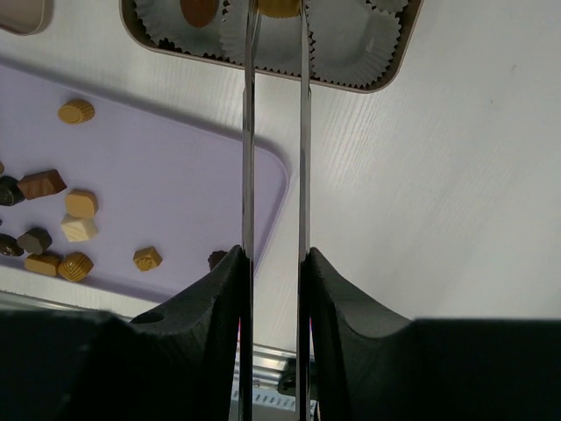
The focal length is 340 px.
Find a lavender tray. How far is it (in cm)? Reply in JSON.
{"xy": [162, 174], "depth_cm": 32.3}
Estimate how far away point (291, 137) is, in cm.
30.7
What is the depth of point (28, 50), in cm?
27.0
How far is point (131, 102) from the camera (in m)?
0.29
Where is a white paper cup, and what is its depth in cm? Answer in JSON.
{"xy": [162, 17], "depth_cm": 24.3}
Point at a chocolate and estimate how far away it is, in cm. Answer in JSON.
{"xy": [10, 193], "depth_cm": 31.8}
